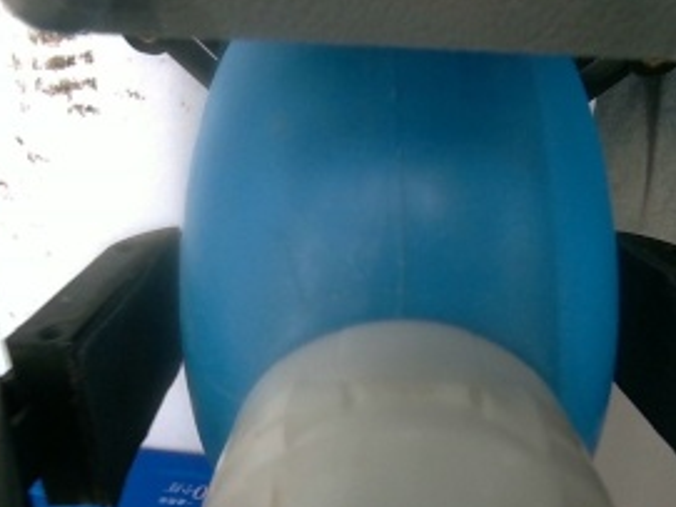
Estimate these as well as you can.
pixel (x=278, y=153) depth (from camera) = 7.0 centimeters
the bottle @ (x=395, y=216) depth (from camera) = 6.8 centimeters
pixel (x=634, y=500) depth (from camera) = 111.0 centimeters
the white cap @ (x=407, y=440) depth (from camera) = 5.3 centimeters
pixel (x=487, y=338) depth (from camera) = 6.9 centimeters
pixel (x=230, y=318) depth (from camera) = 7.3 centimeters
